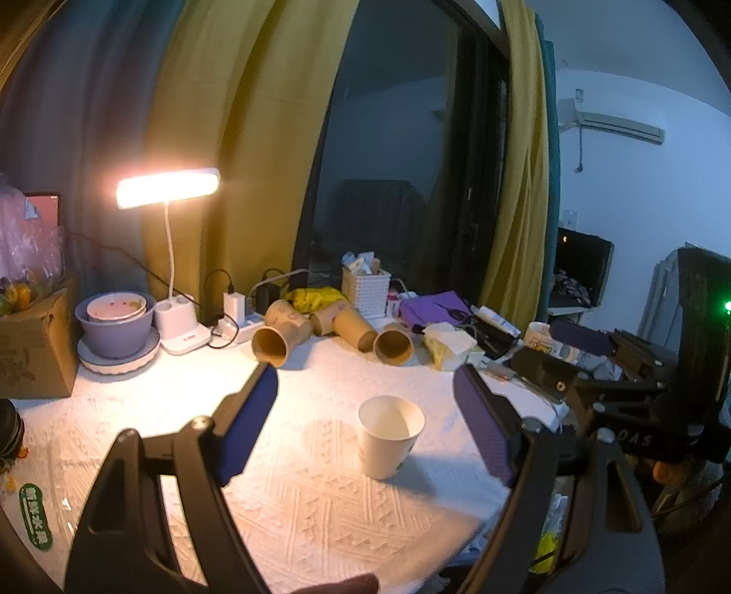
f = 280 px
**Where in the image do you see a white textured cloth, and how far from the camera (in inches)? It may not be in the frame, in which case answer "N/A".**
(320, 503), 9.0 inches

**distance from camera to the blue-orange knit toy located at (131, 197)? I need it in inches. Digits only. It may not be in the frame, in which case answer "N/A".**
N/A

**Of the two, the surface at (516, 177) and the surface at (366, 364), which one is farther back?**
surface at (516, 177)

